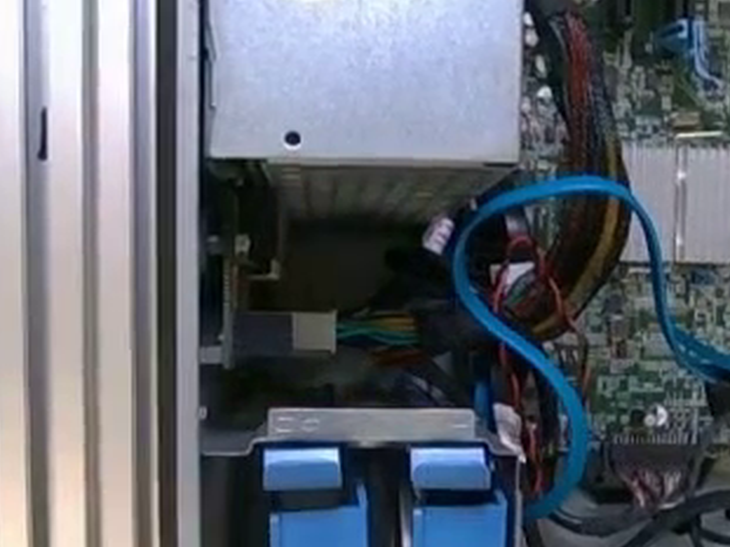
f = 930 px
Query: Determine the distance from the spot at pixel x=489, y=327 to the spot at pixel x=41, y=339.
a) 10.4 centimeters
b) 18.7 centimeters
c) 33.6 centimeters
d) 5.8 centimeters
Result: b) 18.7 centimeters
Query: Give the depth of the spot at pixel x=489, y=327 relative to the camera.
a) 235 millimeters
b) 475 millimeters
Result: a) 235 millimeters
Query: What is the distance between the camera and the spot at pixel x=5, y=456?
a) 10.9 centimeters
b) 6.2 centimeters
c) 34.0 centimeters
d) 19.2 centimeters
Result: c) 34.0 centimeters
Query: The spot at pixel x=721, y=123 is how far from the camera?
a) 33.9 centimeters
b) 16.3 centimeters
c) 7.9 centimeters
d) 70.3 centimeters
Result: a) 33.9 centimeters
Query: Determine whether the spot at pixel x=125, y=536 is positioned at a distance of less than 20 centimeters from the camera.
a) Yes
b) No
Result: b) No
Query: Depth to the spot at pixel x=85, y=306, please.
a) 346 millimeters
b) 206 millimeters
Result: a) 346 millimeters
